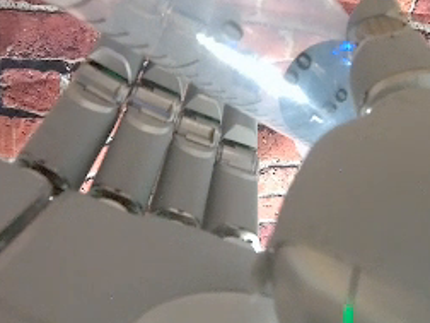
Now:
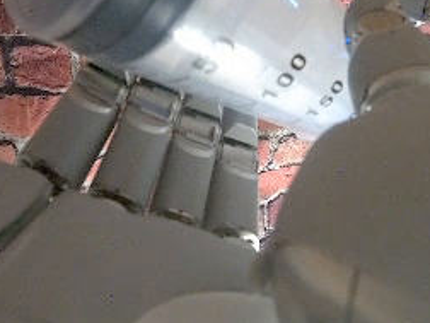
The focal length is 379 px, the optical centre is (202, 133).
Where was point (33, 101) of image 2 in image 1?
[19, 123]
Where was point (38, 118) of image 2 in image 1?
[23, 140]
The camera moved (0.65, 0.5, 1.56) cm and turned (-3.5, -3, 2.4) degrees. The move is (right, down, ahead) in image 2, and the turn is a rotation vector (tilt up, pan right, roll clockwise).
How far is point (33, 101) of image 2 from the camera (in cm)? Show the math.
Match in image 1: (19, 123)
Lens distortion: small
Without the rotation = (19, 123) rotated by (3.5, 3, -2.4) degrees = (42, 107)
Parallax in x = 42 − 33 = 9 px, too small to triangulate
Depth by eye ≈ 55.1 cm
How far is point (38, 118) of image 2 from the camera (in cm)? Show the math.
Match in image 1: (23, 140)
Lens distortion: small
Without the rotation = (23, 140) rotated by (3.5, 3, -2.4) degrees = (47, 124)
Parallax in x = 47 − 38 = 9 px, too small to triangulate
Depth by eye ≈ 55.7 cm
